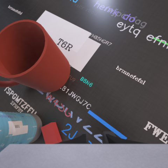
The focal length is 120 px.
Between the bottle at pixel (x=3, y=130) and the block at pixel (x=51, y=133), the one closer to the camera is the bottle.
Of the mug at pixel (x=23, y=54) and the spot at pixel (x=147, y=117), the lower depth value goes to the spot at pixel (x=147, y=117).
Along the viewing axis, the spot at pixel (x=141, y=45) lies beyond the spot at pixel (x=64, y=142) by 4.9 inches.
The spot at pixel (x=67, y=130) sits 7.2 inches from the camera.
